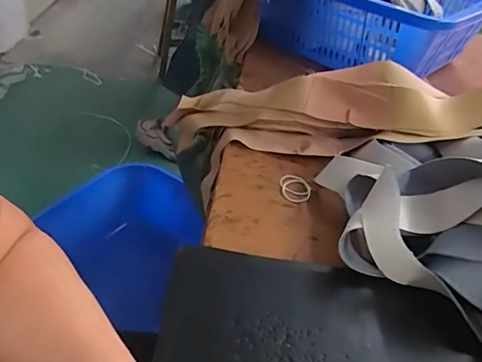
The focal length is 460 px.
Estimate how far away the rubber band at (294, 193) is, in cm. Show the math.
Edge pixels: (280, 188), (311, 188)
Physical span ~ 4.1 cm
Span in pixels = 311 - 280 = 31 px
Distance from the camera = focal length * physical span / span in pixels = 460 * 4.1 / 31 = 60.8 cm
